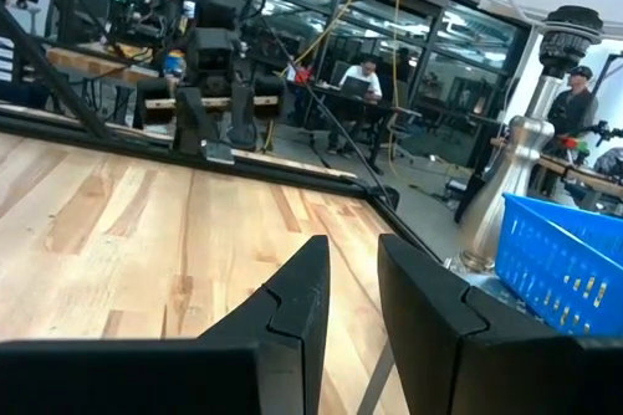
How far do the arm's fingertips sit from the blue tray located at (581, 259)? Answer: Approximately 0.171 metres
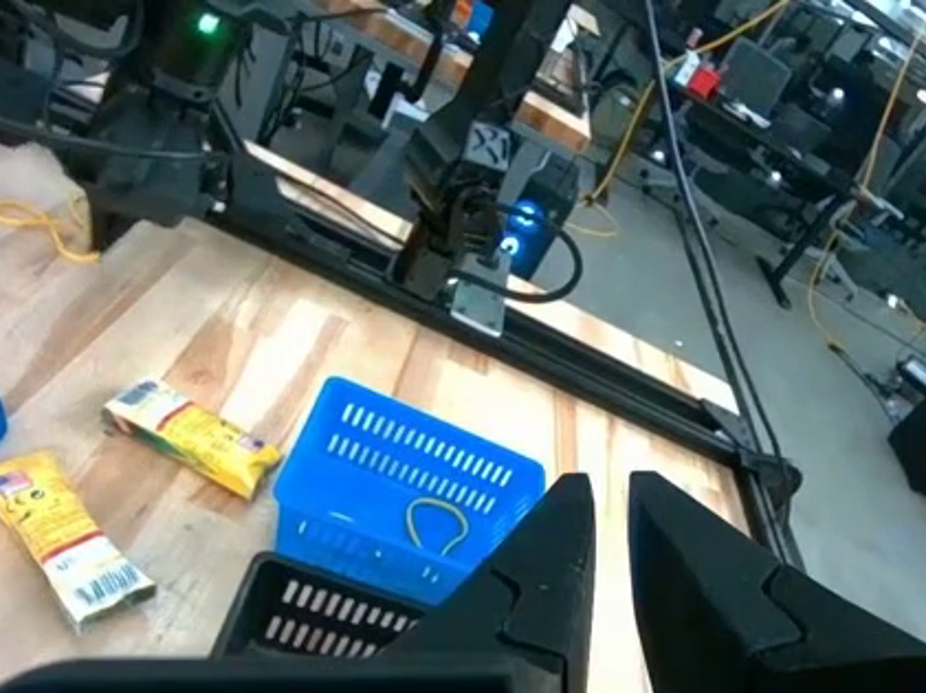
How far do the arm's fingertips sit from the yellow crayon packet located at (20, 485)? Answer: Approximately 0.340 metres
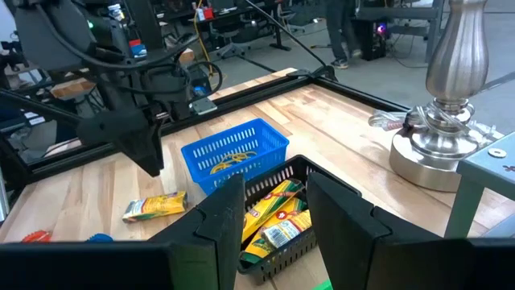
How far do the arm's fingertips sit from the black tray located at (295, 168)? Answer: Approximately 0.262 metres
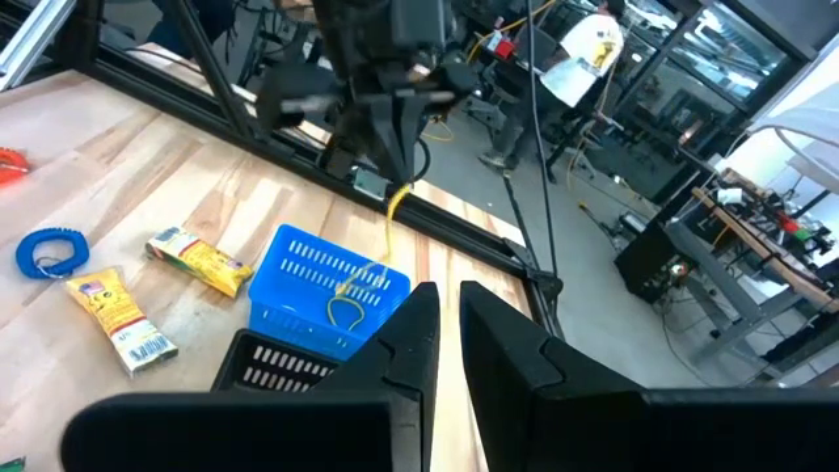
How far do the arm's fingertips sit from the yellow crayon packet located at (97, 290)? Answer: Approximately 0.339 metres
